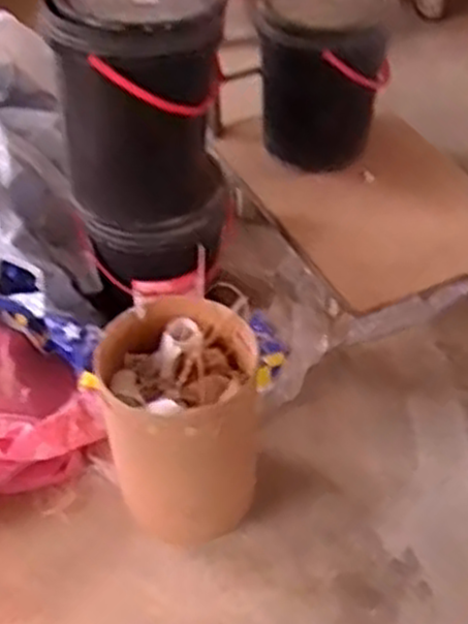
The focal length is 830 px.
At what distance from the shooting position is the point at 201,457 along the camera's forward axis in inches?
57.91

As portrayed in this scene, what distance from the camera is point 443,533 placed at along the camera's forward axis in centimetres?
168.3

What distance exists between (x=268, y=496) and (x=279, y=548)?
0.123 m

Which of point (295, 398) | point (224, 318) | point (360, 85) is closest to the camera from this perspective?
point (224, 318)

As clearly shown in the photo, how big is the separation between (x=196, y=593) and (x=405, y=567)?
0.421 metres

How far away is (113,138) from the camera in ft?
5.519

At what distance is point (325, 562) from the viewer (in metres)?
1.633

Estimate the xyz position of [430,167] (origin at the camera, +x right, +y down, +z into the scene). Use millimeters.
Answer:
(526, -381, 2329)

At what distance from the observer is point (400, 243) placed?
204.0 cm

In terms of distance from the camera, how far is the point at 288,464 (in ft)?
5.870

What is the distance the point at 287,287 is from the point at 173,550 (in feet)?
2.756

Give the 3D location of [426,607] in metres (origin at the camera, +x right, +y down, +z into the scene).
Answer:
(0.368, 0.565, 1.551)

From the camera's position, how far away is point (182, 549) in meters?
1.626

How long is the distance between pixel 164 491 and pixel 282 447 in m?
0.376

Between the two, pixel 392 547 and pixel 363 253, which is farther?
pixel 363 253

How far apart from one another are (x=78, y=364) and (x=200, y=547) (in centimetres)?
50.4

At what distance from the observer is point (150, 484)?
1514mm

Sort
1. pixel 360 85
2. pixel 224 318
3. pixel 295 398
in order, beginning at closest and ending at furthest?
pixel 224 318, pixel 295 398, pixel 360 85

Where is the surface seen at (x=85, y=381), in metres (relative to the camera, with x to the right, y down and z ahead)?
(-0.332, 0.156, 1.827)

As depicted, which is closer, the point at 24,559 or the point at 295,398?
the point at 24,559

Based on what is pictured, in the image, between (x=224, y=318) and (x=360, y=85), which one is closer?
(x=224, y=318)

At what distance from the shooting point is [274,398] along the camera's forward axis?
6.402ft

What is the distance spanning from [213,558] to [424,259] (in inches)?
33.37
